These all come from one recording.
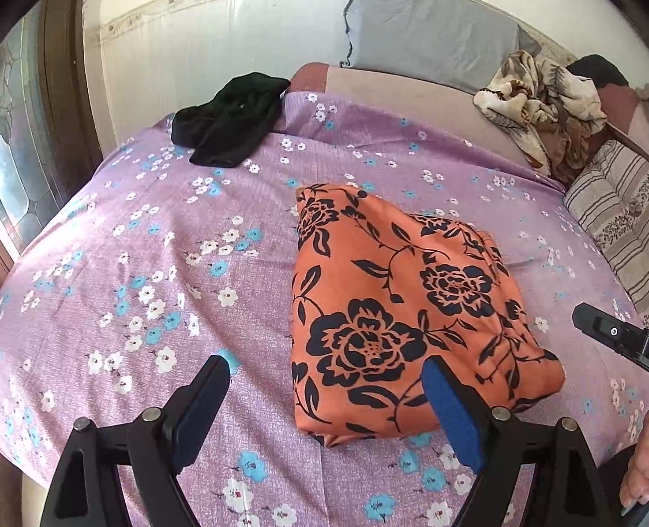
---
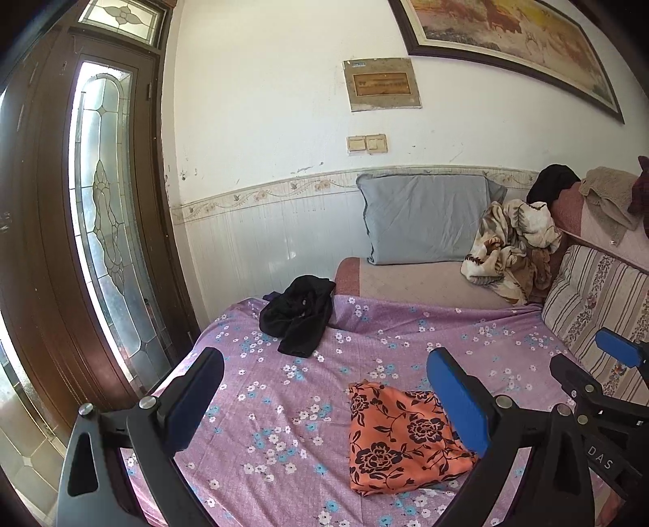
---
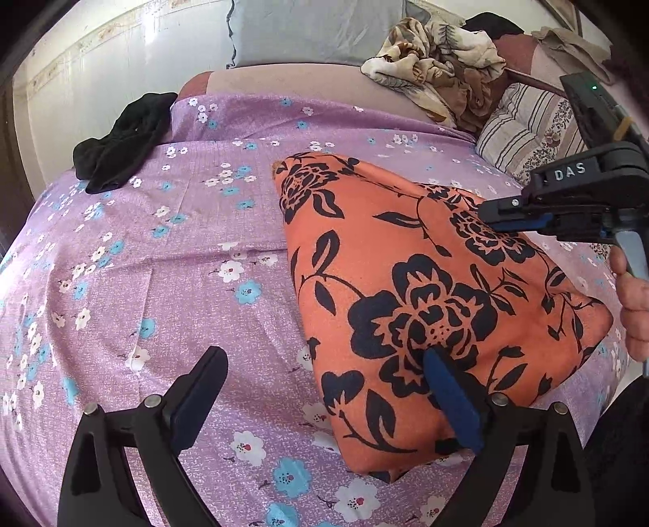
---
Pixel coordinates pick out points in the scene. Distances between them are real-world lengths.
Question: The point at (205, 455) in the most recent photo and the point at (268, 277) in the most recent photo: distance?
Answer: Estimated: 14.3 centimeters.

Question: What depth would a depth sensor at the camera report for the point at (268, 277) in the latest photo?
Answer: About 20.1 centimeters.

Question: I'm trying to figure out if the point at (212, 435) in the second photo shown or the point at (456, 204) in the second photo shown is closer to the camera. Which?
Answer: The point at (212, 435) in the second photo shown is nearer the lens.

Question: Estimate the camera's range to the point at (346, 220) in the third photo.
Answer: Roughly 14.5 centimeters.

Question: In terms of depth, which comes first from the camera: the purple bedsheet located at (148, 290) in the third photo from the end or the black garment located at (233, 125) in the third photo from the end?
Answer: The purple bedsheet is closest.

